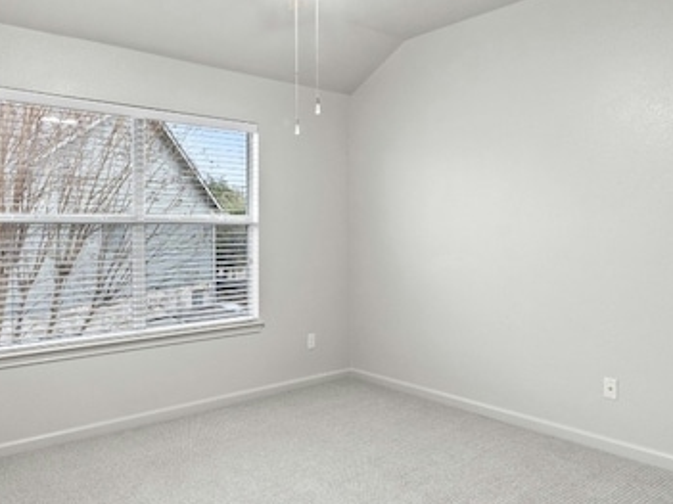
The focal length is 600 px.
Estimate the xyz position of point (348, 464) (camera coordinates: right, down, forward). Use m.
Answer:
(0.05, 1.11, 3.15)

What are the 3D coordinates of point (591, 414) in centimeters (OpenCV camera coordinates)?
(141, 91, 353)

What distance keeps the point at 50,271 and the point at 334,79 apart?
248 cm

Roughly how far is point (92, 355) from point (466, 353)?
7.88ft

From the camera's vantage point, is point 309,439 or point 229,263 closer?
point 309,439

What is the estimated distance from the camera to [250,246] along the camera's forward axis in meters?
4.30

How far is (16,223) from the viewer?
10.4 feet

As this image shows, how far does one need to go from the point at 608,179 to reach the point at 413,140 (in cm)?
141

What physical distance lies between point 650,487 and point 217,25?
3.39 metres

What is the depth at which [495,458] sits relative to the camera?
130 inches

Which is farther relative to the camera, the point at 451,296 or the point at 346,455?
the point at 451,296

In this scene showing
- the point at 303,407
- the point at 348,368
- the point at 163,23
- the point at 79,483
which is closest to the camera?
the point at 79,483

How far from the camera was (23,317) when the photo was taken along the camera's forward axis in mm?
3214

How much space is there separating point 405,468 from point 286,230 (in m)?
1.98

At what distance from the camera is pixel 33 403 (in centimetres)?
321

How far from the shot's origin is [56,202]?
331 cm

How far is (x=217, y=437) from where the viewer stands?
349cm

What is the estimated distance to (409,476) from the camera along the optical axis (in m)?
3.04

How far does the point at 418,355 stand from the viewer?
14.5 ft

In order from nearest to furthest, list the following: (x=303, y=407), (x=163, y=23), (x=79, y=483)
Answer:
(x=79, y=483)
(x=163, y=23)
(x=303, y=407)

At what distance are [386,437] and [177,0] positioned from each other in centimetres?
279

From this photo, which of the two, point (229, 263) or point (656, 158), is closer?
point (656, 158)

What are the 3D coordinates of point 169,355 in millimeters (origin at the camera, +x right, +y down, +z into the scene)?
(-1087, 671, 3803)
